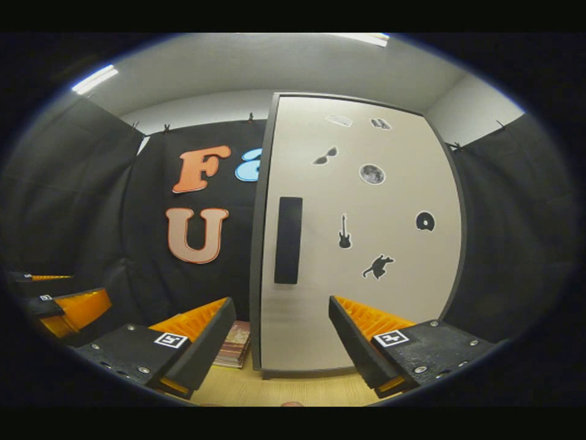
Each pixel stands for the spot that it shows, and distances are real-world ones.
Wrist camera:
(1) Can you measure the point at <242, 280> to the point at <167, 224>? A rough figure will do. Reply in plain English.
Solution: Around 21 in, point to point.
(2) Can you measure the point at <389, 162> to the point at <368, 302>? A rough figure will do. Reply in plain English.
Solution: Around 12 in, point to point.
(3) Can you measure the point at <344, 114> to the point at <164, 278>? A rough figure will do. Reply in plain English.
Solution: Around 45 in, point to point.
(4) So how far away from us is the point at <168, 171> in this picture? A rough figure will do. Reply in plain English.
Solution: I'd say 32 in.
(5) From where the camera is, is the point at <242, 280> the more distant one compared to the point at <389, 162>?
Solution: Yes.
(6) Along the viewing direction, how far away is the point at <344, 114>? A rough figure will do. Reply in plain English.
Solution: Roughly 13 in.
